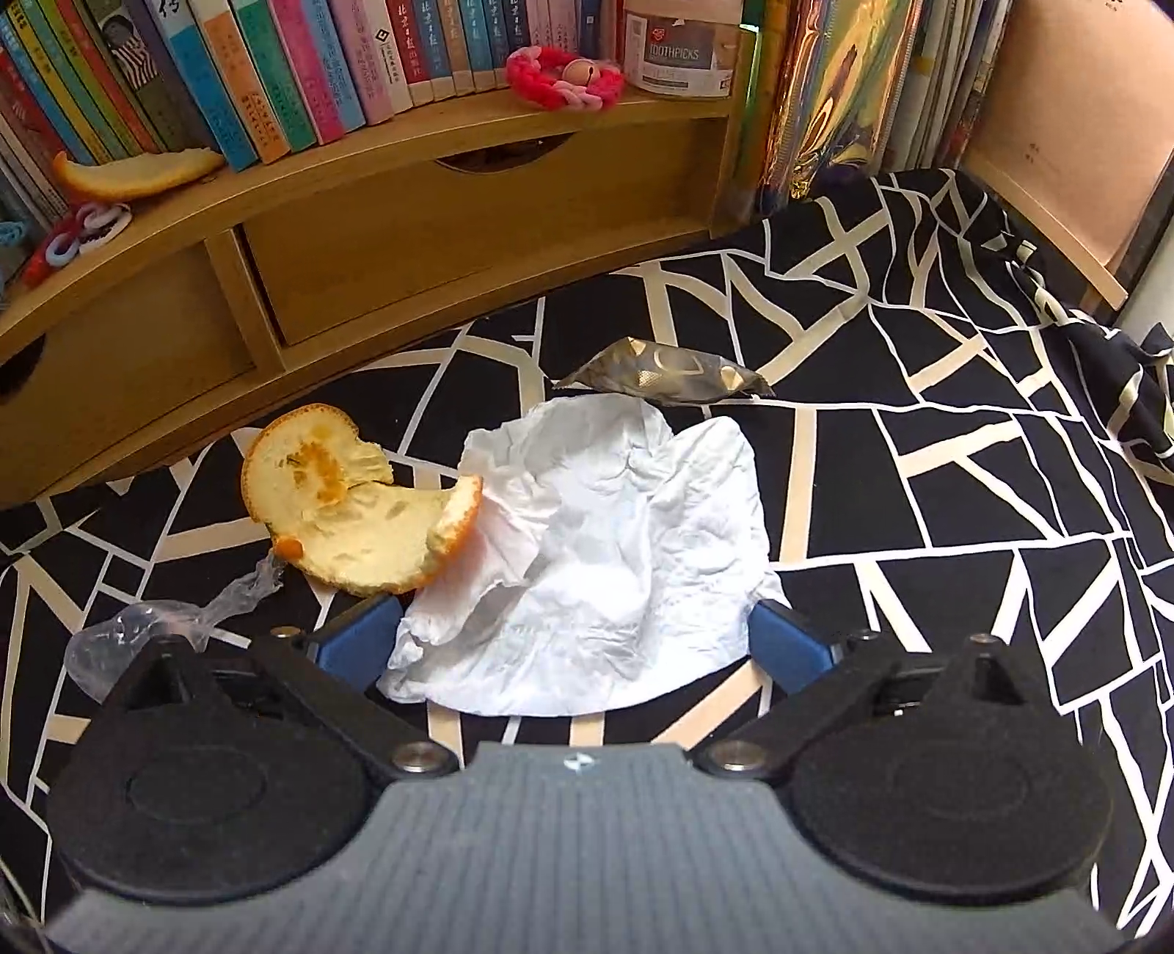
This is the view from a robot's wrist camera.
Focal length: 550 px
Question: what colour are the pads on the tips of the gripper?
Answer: they're blue.

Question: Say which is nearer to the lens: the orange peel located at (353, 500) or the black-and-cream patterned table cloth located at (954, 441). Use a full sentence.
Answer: Of the black-and-cream patterned table cloth located at (954, 441) and the orange peel located at (353, 500), the one nearer the lens is the orange peel.

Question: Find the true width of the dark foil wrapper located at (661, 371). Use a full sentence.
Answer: The breadth of the dark foil wrapper located at (661, 371) is about 0.8 in.

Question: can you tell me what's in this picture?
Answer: a gripper is reaching over a patterned cloth with a crumpled white tissue, some orange peel and bits of wrapper on it, in front of a wooden shelf full of books.

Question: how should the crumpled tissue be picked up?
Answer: pinch it gently so it doesn't tear

